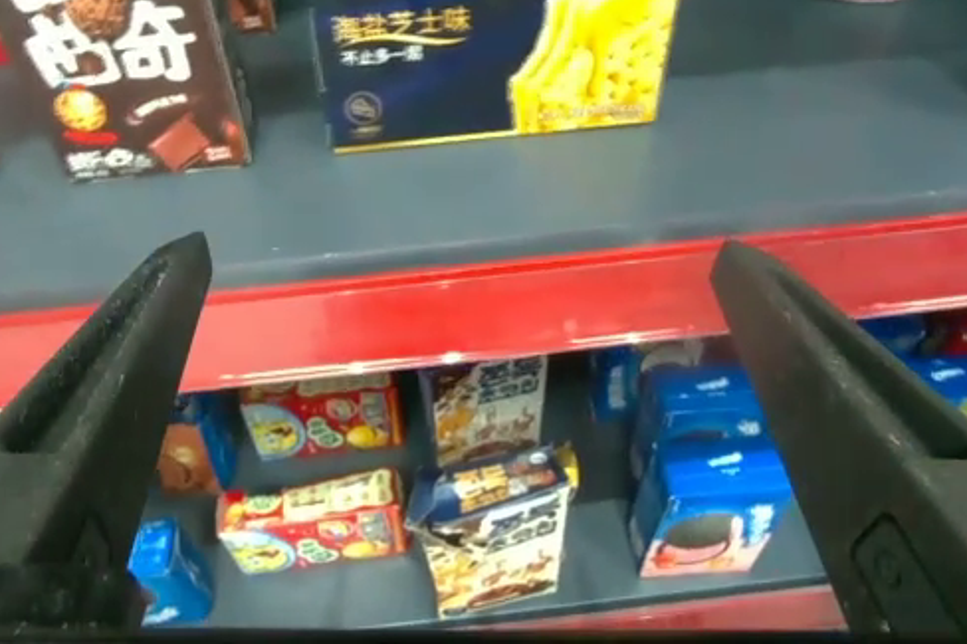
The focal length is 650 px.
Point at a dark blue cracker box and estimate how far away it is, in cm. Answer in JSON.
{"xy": [490, 40], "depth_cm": 27.3}
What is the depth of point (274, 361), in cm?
24.4
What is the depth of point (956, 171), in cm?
28.4
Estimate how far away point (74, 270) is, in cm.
25.2
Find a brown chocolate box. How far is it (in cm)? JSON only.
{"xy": [104, 50], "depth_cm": 24.3}
